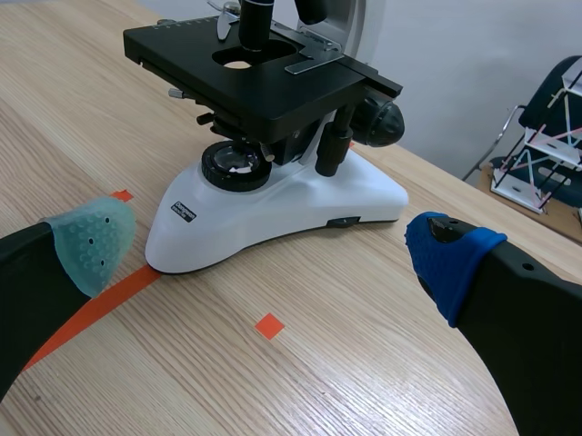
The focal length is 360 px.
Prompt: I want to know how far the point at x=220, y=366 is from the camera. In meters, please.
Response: around 0.285 meters

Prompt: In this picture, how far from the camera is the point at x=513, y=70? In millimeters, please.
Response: around 1277 millimeters

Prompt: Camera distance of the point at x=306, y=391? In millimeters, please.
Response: around 286 millimeters

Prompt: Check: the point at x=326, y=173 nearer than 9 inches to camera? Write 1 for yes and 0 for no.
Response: 0

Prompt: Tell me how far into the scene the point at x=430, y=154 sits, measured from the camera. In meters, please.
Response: around 1.543 meters

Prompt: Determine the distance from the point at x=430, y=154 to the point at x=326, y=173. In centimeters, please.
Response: around 133.9 centimeters

